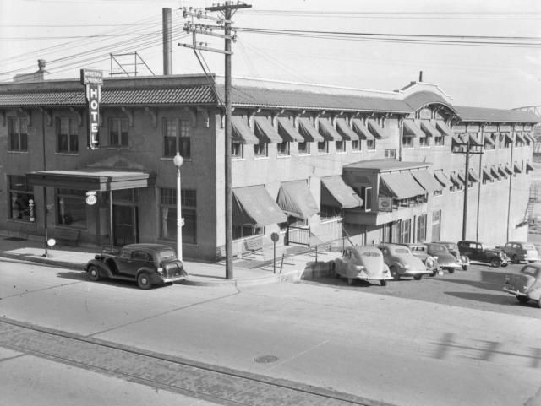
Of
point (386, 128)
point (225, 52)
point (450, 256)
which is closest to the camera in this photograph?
point (225, 52)

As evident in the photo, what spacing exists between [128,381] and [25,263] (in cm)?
1590

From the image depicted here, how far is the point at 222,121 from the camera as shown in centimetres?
2581

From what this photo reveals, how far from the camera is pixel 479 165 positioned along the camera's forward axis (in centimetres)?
5550

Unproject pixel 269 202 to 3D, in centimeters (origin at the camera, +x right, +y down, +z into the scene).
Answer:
(-6, -4, 2788)

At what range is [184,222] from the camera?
2692 centimetres

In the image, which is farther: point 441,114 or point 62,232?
point 441,114

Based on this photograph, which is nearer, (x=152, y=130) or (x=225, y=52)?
(x=225, y=52)

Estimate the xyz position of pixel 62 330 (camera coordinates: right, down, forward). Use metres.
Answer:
(-5.50, 3.37, 16.28)

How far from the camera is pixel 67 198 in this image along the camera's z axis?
30.8 metres

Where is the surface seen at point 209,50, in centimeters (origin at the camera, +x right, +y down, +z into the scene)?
(-211, -526, 2122)

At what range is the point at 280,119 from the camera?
2927 centimetres

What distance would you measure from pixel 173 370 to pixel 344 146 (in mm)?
24252

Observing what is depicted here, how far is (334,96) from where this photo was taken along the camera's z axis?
114ft

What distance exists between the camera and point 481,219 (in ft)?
192

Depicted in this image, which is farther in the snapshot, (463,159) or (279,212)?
(463,159)

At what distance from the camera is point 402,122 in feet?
138

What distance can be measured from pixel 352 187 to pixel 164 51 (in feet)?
43.4

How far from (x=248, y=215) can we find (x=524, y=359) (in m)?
14.0

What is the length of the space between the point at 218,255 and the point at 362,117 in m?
14.8

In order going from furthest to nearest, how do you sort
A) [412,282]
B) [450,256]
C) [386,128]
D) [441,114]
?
[441,114], [386,128], [450,256], [412,282]

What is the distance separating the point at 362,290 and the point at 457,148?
32.5 metres

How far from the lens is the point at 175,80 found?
26188mm
